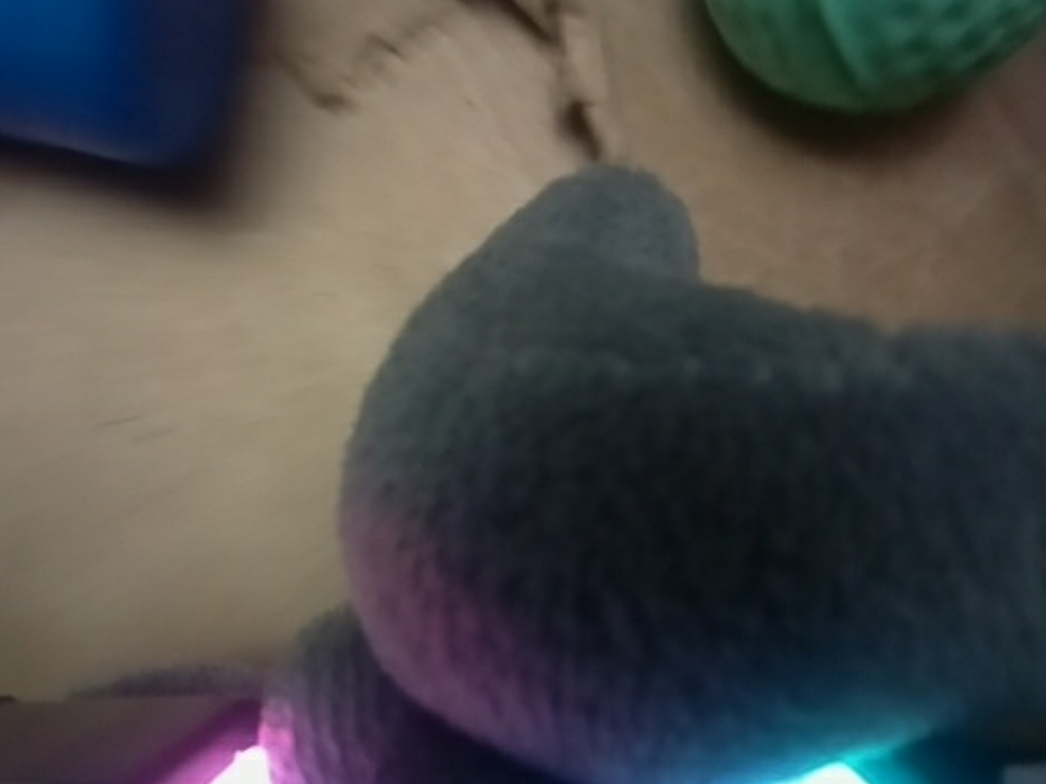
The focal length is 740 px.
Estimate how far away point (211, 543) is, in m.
0.083
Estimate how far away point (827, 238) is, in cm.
9.1
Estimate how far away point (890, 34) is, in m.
0.065
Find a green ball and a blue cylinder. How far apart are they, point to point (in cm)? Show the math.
Green ball: pixel (885, 14), depth ≈ 6.4 cm
Blue cylinder: pixel (21, 36), depth ≈ 5.6 cm
Difference in the image plane ≈ 7.5 cm
Depth difference = 6.4 - 5.6 = 0.8 cm
Straight-line distance = √(difference in the image plane² + depth difference²) = √(7.5² + 0.8²) = 7.5 cm
